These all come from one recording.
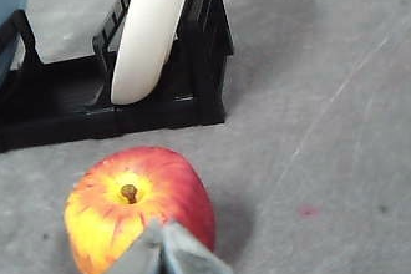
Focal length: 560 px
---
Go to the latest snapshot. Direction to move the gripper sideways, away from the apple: right.
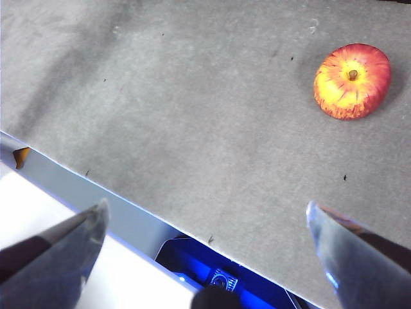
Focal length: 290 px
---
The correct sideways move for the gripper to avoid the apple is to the left.
